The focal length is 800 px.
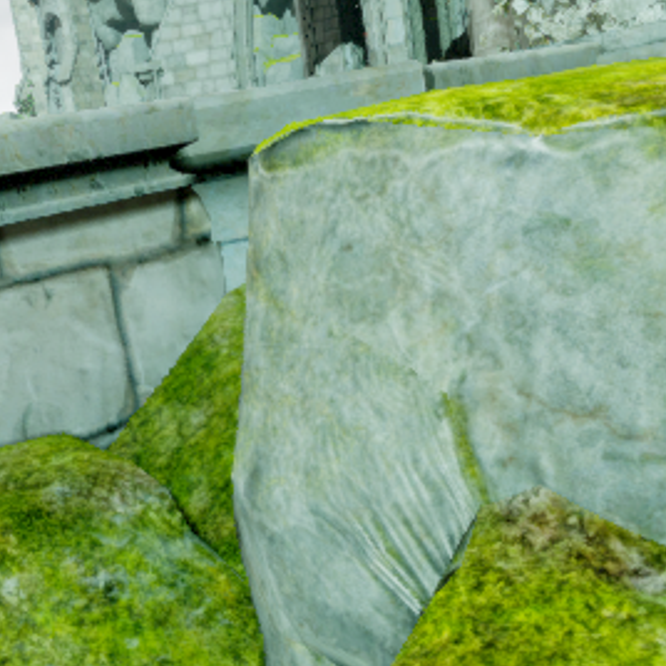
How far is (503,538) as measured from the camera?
1274 millimetres

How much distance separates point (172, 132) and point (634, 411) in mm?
2136

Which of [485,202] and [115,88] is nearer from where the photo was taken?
[485,202]

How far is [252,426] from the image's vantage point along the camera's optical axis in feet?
5.33

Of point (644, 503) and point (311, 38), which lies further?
point (311, 38)

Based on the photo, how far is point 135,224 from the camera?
2.96 meters

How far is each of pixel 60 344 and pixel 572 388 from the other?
78.1 inches

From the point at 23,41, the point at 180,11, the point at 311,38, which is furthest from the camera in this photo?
the point at 23,41

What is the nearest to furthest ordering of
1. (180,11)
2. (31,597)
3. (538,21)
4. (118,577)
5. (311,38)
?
(31,597) < (118,577) < (538,21) < (180,11) < (311,38)

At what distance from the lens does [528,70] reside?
4747 mm

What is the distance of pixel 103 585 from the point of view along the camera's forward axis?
7.32 ft

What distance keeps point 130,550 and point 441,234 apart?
1.50 metres

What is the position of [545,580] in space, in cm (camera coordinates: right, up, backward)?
(27, -34, -120)

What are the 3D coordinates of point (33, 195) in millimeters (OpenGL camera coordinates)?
(-1043, 481, -2586)

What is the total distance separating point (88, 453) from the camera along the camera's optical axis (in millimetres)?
2535

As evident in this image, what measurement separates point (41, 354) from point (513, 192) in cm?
194

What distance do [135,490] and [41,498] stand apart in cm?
30

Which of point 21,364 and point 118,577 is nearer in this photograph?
point 118,577

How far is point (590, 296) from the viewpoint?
1.26 meters

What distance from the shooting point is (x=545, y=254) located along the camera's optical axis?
1281 millimetres

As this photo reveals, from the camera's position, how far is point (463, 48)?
21.7 meters

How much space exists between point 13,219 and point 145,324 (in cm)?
71

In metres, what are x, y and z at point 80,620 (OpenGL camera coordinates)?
(-0.71, -0.80, -2.13)
